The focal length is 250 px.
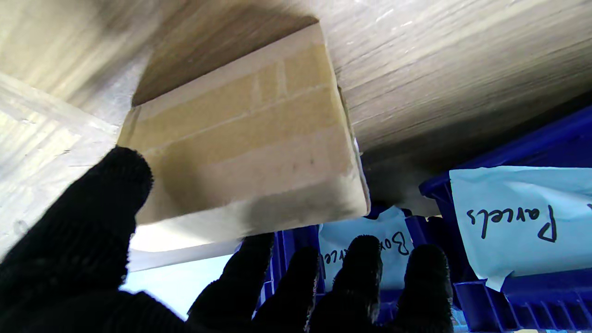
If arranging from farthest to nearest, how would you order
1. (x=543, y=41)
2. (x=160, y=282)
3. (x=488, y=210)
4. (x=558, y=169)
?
(x=160, y=282), (x=488, y=210), (x=558, y=169), (x=543, y=41)

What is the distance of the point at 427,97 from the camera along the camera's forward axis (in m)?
0.16

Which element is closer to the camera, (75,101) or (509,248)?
(75,101)

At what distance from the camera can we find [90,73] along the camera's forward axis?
13.5 centimetres

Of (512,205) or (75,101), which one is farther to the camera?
(512,205)

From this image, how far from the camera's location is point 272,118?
0.09m

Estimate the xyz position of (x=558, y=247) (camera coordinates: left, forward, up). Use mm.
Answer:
(-198, 179, -56)

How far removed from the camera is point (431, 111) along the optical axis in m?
0.18

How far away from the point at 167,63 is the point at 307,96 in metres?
0.09

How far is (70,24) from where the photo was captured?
0.11 metres

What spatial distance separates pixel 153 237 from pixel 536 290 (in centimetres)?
25.0

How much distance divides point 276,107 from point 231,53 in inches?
2.18

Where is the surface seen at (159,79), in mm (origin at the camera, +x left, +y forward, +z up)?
(69, 140, 50)

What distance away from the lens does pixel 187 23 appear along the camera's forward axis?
4.48 inches

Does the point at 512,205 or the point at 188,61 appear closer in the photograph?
the point at 188,61

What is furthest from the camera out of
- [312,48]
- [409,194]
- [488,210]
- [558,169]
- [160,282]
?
[160,282]

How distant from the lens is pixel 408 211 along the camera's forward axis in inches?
13.10

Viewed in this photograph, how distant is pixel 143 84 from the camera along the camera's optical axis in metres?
0.14

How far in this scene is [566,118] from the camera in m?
0.17

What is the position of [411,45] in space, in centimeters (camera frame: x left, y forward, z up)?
(-6.6, 13.0, 6.5)

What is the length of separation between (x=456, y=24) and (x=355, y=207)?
4.25 inches

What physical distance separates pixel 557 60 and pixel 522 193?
105mm
